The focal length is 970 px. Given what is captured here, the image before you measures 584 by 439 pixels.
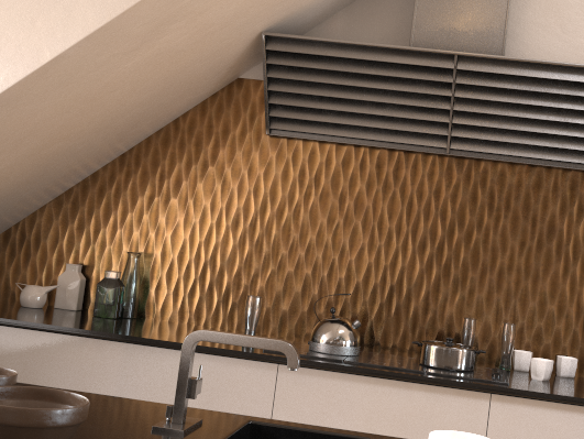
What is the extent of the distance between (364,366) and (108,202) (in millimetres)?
1457

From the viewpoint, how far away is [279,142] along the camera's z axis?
4159 millimetres

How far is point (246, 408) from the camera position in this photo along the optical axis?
11.6ft

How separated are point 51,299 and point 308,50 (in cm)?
157

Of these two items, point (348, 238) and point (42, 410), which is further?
point (348, 238)

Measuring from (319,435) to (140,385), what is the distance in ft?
4.67

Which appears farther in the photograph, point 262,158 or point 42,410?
point 262,158

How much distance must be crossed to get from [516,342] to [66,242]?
77.3 inches

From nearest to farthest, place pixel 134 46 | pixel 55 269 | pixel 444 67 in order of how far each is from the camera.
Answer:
pixel 134 46
pixel 444 67
pixel 55 269

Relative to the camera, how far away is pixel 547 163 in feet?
12.8

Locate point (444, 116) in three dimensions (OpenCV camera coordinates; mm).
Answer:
(614, -416, 3871)

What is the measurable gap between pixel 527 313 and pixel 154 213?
163 cm

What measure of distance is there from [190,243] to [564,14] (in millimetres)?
1849

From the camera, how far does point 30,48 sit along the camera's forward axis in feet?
9.93

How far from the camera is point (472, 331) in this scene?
385cm

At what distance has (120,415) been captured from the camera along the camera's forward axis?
7.43 feet

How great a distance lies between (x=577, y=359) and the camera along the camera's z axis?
3894 millimetres

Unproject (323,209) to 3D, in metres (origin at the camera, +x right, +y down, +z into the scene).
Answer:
(0.14, -0.04, 4.11)

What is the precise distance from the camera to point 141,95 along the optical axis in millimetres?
3737

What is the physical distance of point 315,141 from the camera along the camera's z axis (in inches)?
163

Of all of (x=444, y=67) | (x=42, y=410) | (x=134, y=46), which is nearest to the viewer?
(x=42, y=410)

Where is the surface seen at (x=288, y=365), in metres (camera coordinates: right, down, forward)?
(-0.01, 0.32, 2.16)

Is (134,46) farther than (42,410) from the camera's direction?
Yes
